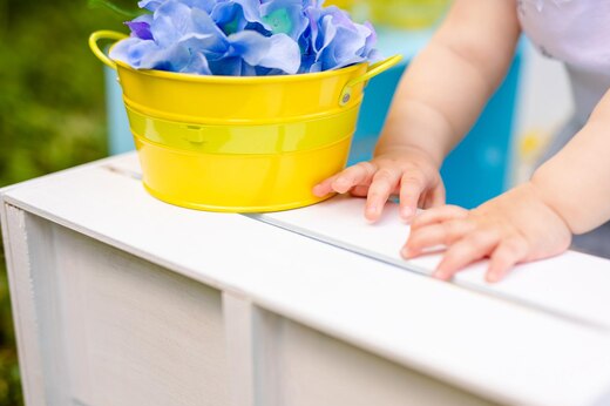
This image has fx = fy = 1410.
distance from camera to the yellow metal bucket at (239,132): 87.6 centimetres.
